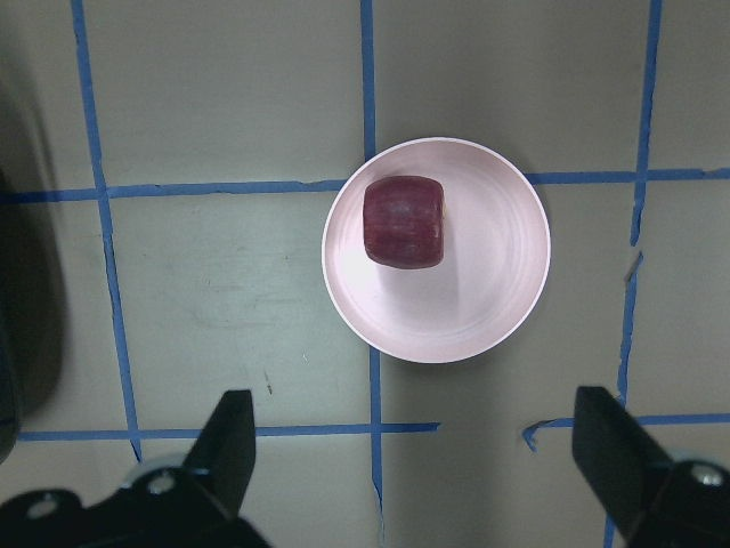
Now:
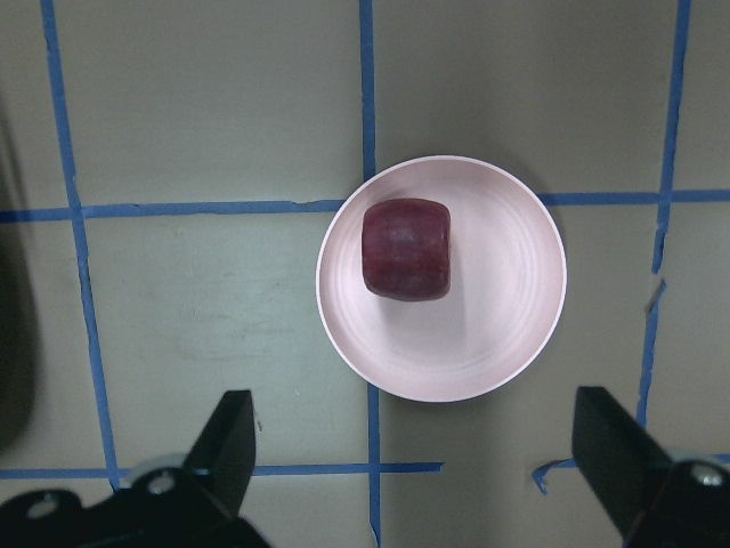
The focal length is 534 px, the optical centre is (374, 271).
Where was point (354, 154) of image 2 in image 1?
[356, 137]
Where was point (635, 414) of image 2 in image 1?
[618, 380]
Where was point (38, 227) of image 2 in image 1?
[66, 206]
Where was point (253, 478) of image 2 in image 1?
[264, 439]
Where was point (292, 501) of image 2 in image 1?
[300, 460]
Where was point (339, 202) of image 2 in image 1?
[342, 181]
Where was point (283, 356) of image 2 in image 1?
[291, 325]
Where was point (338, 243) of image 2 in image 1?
[341, 218]
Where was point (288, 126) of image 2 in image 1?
[295, 111]
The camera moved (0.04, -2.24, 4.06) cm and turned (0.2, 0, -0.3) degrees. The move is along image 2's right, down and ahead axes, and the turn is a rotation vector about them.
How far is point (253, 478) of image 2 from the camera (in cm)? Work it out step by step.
Match in image 1: (264, 439)
Lens distortion: small
Without the rotation = (264, 439) rotated by (-0.2, 0, 0.3) degrees = (263, 440)
Shift in y = 440 − 478 = -38 px
Pixels from centre = 440 − 271 = 169 px
Depth = (focal length × move down − pixels from centre × move ahead) ÷ shift = (534 × (-2.24) − 169 × 4.06) ÷ (-38) = (-1196.16 − 686.14) ÷ (-38) = -1882.3 ÷ (-38) = 49.5 cm
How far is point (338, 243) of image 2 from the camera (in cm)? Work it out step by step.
Match in image 1: (341, 218)
Lens distortion: small
Without the rotation = (341, 218) rotated by (-0.2, 0, 0.3) degrees = (341, 220)
Shift in y = 220 − 243 = -23 px
Pixels from centre = 220 − 271 = -51 px
Depth = (focal length × move down − pixels from centre × move ahead) ÷ shift = (534 × (-2.24) − (-51) × 4.06) ÷ (-23) = (-1196.16 − (-207.06)) ÷ (-23) = -989.1 ÷ (-23) = 43.0 cm
